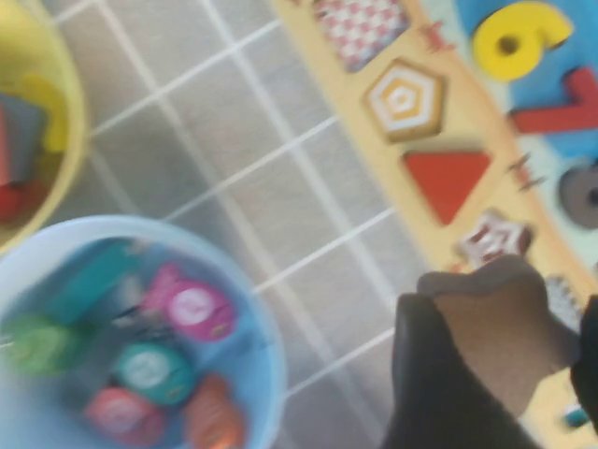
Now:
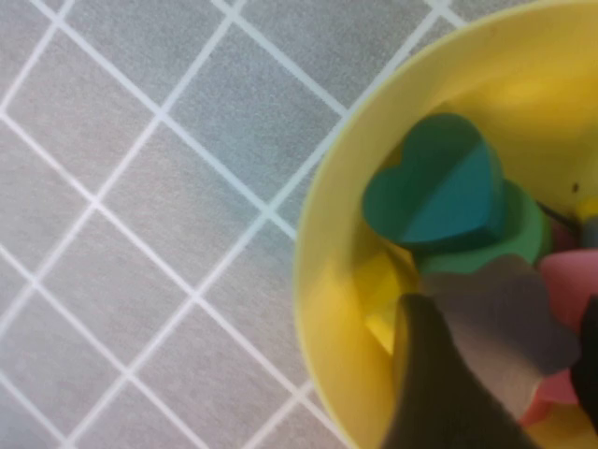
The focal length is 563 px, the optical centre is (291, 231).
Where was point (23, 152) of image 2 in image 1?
out of view
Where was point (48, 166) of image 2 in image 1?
out of view
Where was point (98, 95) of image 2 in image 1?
out of view
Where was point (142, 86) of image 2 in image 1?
out of view
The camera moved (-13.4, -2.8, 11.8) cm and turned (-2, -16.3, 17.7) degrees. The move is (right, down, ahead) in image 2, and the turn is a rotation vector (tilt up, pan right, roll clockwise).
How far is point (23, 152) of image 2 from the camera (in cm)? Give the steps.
Match in image 1: out of view, so can't triangulate
Depth by eye ≈ 20.2 cm
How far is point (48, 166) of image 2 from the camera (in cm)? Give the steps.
Match in image 1: out of view, so can't triangulate
Depth by eye ≈ 20.0 cm
